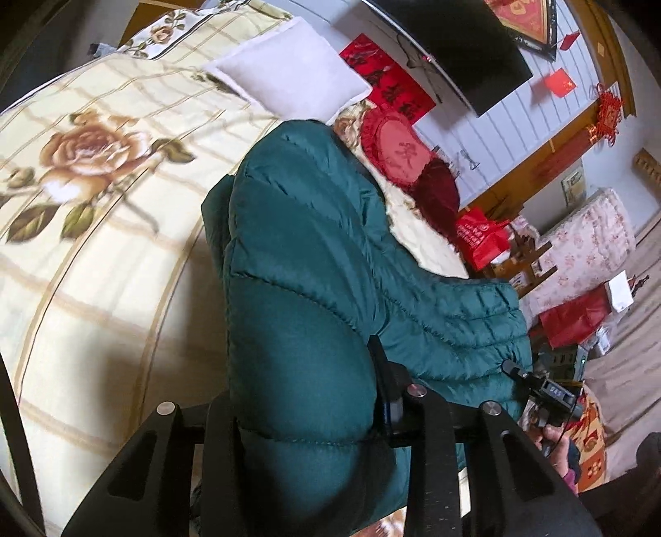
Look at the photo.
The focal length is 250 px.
* **distance from camera to the point at (220, 306):** 222 mm
* **range delta the white pillow at (288, 78) minus the point at (184, 266):** 310 mm
